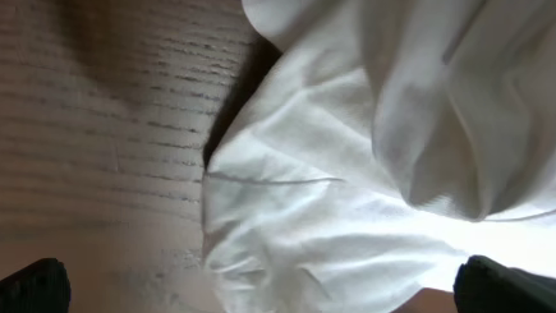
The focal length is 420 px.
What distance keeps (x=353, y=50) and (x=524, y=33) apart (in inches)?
1.52

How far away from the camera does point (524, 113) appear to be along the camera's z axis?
93 mm

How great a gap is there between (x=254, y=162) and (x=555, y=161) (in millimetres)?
79

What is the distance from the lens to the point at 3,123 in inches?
4.93

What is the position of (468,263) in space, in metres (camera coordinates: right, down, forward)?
(0.042, 0.024, 0.095)

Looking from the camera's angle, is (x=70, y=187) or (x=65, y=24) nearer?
(x=65, y=24)

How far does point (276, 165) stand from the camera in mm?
133

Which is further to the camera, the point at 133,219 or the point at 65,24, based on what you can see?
the point at 133,219

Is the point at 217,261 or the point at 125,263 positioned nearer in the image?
the point at 217,261

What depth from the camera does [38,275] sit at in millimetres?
84

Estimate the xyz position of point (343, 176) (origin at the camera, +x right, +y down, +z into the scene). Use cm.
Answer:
(2.0, 0.6, 13.0)

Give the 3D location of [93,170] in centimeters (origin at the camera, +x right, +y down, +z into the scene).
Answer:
(-6.3, 0.5, 14.0)

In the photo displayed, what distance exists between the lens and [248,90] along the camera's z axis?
130 mm

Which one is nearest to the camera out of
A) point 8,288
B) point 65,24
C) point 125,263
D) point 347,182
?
point 8,288

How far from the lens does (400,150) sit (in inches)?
3.89

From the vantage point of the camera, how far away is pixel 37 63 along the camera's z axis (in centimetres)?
11.6

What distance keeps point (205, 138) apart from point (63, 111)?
4.5 cm

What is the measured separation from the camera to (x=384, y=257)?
6.33 inches

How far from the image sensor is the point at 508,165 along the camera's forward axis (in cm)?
9.1

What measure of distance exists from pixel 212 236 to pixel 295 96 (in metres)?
0.058

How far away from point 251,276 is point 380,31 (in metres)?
0.093

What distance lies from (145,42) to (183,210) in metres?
0.066

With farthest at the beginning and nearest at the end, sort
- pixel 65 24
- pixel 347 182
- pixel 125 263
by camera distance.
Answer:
pixel 125 263, pixel 347 182, pixel 65 24
